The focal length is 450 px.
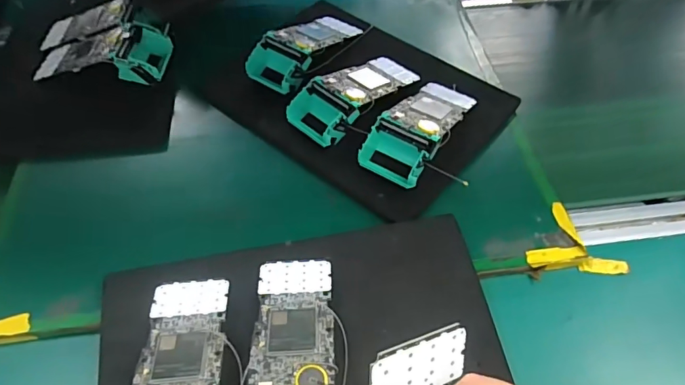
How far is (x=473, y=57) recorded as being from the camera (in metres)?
0.640

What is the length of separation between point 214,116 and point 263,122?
0.068 meters

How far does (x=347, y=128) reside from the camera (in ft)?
1.702

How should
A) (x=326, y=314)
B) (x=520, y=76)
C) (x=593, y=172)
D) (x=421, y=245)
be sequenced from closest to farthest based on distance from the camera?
(x=326, y=314) < (x=421, y=245) < (x=520, y=76) < (x=593, y=172)

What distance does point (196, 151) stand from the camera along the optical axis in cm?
54.6

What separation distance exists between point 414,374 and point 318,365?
13.1 centimetres

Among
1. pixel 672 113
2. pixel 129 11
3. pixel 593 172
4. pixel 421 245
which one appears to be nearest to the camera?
pixel 421 245

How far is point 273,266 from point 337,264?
0.060 metres

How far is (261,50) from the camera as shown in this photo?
60.4 centimetres

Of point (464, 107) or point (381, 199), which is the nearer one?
point (381, 199)

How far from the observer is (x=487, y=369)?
1.276 feet

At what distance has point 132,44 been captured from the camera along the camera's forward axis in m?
0.609

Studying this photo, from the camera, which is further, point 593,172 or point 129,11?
point 593,172

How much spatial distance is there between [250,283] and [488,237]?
24.0 cm

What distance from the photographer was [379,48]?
0.637 meters

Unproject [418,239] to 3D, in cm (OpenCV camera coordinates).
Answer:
(7.6, 4.8, 45.6)

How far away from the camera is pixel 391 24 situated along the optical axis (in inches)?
26.89

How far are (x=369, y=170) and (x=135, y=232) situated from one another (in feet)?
0.864

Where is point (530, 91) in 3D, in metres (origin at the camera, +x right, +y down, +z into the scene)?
(0.348, -0.188, 0.831)

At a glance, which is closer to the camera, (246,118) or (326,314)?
(326,314)

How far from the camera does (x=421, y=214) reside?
1.562 feet

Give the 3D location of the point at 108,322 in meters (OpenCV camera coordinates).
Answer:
(-0.209, 0.116, 0.410)

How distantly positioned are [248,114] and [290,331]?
304 millimetres
